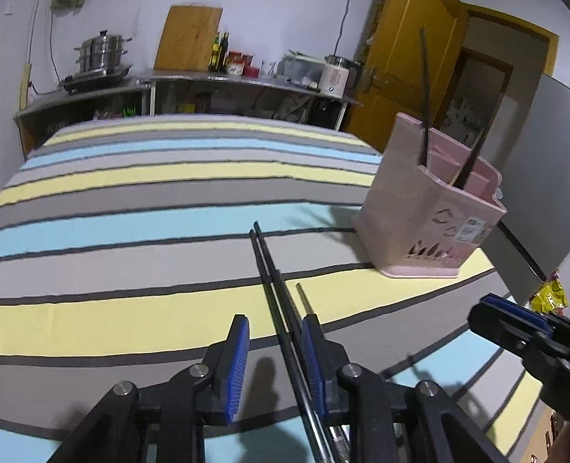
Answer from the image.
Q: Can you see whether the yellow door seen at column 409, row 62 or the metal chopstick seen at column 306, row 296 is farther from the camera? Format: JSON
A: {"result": "yellow door"}
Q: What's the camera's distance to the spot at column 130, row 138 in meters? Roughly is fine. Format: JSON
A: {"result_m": 0.36}
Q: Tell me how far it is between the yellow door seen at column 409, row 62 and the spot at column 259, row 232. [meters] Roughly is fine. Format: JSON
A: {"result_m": 1.75}
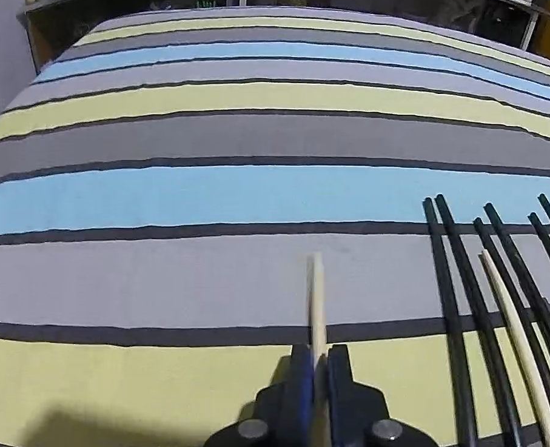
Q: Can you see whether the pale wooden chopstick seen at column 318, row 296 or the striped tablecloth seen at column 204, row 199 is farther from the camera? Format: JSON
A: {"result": "striped tablecloth"}
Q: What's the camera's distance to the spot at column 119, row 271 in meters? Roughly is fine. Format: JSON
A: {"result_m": 0.15}
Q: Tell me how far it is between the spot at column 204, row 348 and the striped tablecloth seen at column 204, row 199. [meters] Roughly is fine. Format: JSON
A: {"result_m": 0.08}
